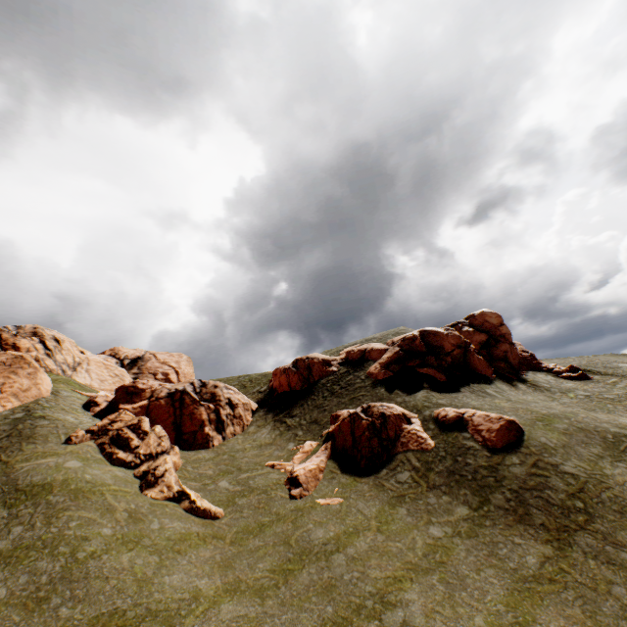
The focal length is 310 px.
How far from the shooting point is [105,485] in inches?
622

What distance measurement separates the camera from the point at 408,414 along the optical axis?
22.7 m

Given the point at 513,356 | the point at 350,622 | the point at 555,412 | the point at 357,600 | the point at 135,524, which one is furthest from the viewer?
the point at 513,356

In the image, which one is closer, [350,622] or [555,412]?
[350,622]

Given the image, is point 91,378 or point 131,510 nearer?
point 131,510

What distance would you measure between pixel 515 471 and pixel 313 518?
35.5 ft

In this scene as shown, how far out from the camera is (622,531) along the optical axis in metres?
12.9

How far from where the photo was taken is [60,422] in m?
21.7

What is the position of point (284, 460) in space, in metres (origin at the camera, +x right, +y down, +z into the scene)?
(-2.11, 10.76, 22.88)

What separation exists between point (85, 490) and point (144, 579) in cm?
579

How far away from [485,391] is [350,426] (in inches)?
488

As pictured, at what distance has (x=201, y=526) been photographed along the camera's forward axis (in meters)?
15.3

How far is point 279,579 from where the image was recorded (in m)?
12.6

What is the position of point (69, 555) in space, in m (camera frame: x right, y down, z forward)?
(-9.22, 9.15, 11.83)

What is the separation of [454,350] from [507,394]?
5583 millimetres

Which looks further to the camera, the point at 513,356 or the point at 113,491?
the point at 513,356

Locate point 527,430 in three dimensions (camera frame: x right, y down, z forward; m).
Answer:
(13.12, 7.18, 19.22)

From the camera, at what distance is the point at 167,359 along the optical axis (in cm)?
6156

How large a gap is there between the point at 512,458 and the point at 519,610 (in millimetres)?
8014

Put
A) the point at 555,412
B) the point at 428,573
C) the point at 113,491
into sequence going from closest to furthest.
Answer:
the point at 428,573 < the point at 113,491 < the point at 555,412

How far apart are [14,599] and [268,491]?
1133cm

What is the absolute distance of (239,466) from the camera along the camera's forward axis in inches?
873

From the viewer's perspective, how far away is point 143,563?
40.9 ft
